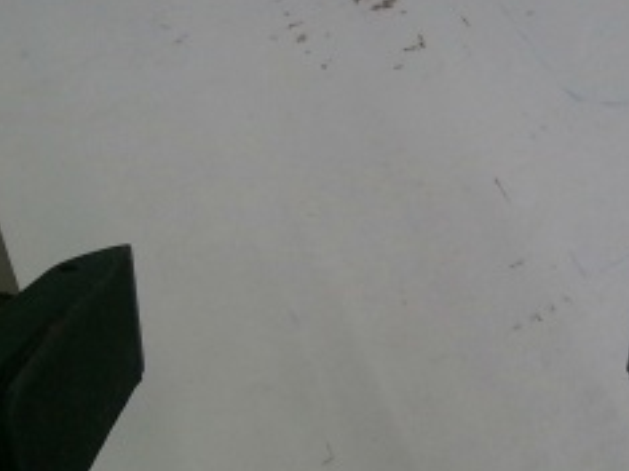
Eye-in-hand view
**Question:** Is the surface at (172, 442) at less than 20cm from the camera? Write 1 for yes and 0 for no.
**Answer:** 0

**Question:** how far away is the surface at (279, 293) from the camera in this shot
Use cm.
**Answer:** 28.0cm.

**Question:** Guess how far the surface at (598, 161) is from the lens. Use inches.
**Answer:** 11.9in.

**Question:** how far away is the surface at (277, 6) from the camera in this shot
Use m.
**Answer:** 0.338m.

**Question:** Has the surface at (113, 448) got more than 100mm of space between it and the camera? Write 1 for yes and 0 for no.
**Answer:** 1

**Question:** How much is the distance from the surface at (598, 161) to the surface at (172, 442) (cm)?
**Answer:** 25.4cm.

